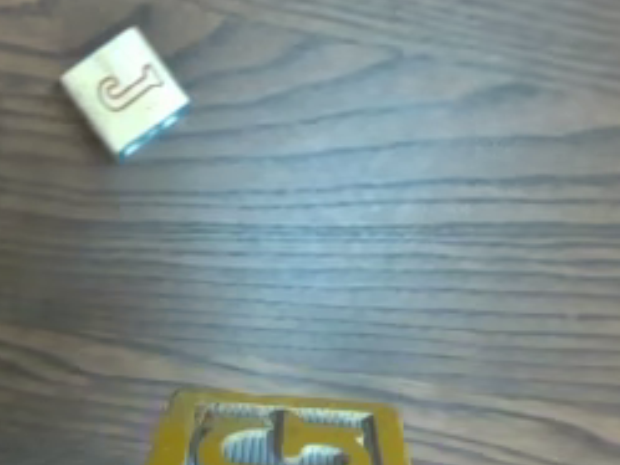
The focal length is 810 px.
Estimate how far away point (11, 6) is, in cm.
28.3
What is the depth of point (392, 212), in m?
0.30
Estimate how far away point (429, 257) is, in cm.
30.1
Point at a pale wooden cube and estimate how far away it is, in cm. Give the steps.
Location: (125, 90)
Endpoints: (97, 53), (155, 133)
Size in the image = sqrt((155 - 97)^2 + (133 - 53)^2) = 99 px
Physical size: about 3.1 cm
Distance = focal length * physical size / size in the image = 810 * 3.1 / 99 = 25.4 cm
